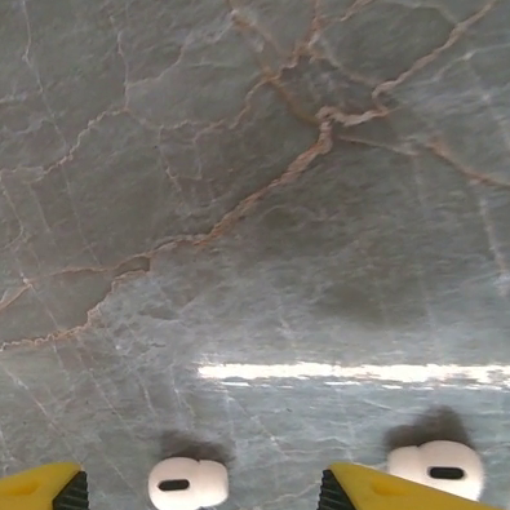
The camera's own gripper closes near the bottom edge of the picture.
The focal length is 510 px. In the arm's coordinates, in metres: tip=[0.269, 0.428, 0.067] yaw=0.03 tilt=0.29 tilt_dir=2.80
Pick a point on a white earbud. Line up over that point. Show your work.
White earbud: pixel (183, 486)
Spot straight below the gripper: (248, 370)
Error right in the image ≈ -0.015 m
Error up in the image ≈ -0.031 m
Image right, in the arm's axes = (cos(yaw), sin(yaw)) = (cos(0.03), sin(0.03)) = (1.000, 0.030)
Image up, in the arm's axes = (-sin(yaw), cos(yaw)) = (-0.030, 1.000)
Move = error right × image right + error up × image up = -0.015 × (1.000, 0.030) + (-0.031) × (-0.030, 1.000) = (-0.014, -0.031) m
Goal = tip + move = (0.269, 0.428) + (-0.014, -0.031) = (0.255, 0.397) m
Length of the move = √((-0.014)² + (-0.031)²) = 0.034 m
Lined up before the move (within 0.02 m)? 0.034 ≥ 0.02, so no
